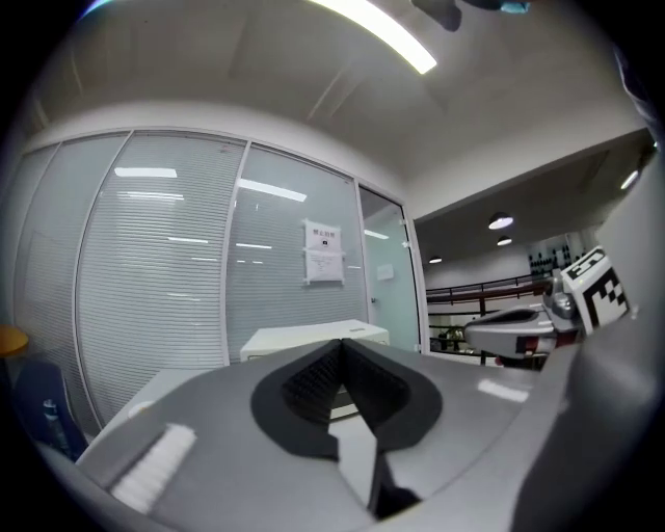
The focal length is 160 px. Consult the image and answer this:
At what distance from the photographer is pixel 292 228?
1.075m

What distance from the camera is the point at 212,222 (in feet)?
2.568

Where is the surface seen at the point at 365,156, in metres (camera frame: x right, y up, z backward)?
(0.391, 1.404, -1.795)

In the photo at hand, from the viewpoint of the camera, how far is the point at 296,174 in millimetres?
1181

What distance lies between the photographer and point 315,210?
1208mm

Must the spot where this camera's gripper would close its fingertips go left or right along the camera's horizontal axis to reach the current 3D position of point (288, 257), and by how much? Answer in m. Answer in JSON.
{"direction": "left", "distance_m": 0.324}

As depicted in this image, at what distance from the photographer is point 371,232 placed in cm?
166.2

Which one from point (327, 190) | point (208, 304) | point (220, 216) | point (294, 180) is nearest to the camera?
point (208, 304)

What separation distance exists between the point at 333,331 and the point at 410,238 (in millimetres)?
1883

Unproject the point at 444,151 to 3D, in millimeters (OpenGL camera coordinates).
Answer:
(1495, 1541, -1605)

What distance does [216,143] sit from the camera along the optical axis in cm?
83.7

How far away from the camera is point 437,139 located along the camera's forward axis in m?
1.655

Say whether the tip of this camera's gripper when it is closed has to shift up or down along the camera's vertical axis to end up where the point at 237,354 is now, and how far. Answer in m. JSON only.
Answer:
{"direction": "down", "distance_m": 0.473}

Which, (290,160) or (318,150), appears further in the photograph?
(318,150)

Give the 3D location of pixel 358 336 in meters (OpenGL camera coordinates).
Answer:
(0.066, -0.206, -0.410)

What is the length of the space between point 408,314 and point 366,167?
6.237 ft

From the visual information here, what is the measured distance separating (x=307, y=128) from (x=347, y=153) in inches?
21.24

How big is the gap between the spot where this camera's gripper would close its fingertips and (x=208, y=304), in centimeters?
93.6

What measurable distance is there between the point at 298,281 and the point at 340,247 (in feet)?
1.450

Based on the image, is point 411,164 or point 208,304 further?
point 411,164

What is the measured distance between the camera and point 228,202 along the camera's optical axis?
2.792ft

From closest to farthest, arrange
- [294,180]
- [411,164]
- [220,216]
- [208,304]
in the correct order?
1. [208,304]
2. [220,216]
3. [294,180]
4. [411,164]

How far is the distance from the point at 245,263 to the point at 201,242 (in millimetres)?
294

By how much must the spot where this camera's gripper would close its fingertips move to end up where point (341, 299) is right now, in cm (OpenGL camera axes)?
(3.8, -23.1, -106.6)

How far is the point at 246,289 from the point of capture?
839 mm

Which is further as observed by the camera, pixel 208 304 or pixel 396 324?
pixel 396 324

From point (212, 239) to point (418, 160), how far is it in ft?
9.022
